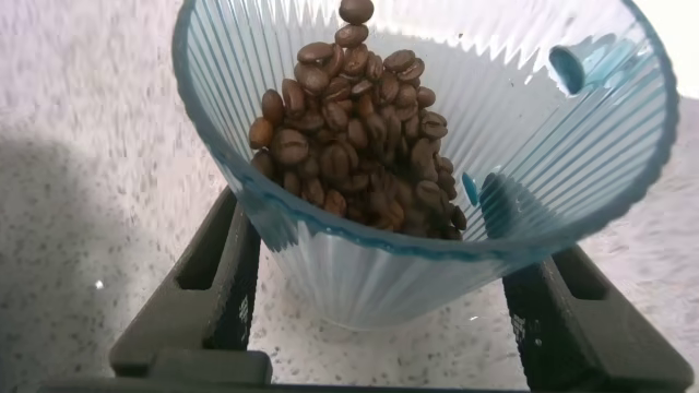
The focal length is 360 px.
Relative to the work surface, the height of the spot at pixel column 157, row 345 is 11.9 cm.
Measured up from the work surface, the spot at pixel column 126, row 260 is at 0.0 cm.
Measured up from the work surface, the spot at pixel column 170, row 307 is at 11.5 cm.
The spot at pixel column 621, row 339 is 12.1 cm above the work surface.
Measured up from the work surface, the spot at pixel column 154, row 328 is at 11.8 cm.
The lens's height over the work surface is 19.3 cm.
